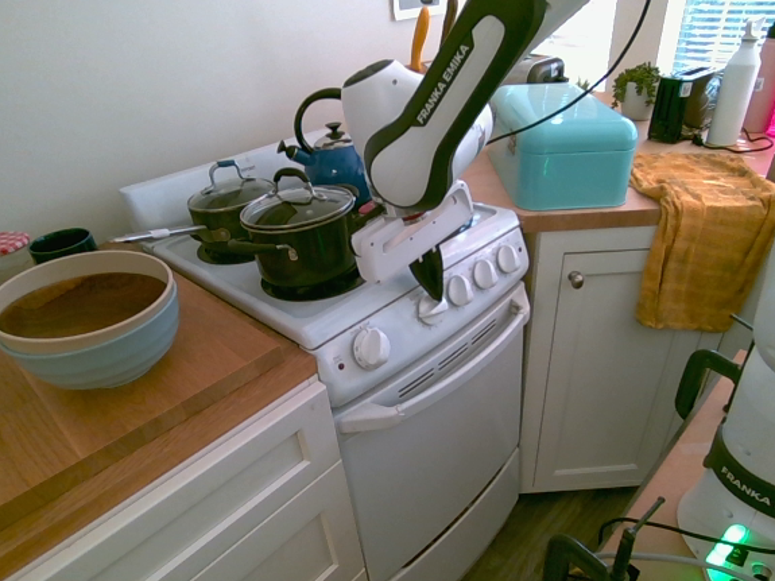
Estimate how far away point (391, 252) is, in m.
0.732
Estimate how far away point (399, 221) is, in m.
0.720
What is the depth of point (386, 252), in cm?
72.6
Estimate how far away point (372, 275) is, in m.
0.726
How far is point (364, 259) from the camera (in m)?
0.715
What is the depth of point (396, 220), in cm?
71.8
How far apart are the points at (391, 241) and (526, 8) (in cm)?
35.4
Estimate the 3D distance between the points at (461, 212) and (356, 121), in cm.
22.1
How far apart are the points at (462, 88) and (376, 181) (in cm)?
13.5
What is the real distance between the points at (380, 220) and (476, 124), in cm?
18.7
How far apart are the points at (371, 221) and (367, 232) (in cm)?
1.7
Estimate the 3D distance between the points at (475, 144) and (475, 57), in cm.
14.6
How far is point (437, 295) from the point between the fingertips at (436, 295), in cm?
1.4
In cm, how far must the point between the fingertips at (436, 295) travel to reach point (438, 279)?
3.4
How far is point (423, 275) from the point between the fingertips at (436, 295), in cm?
5.9
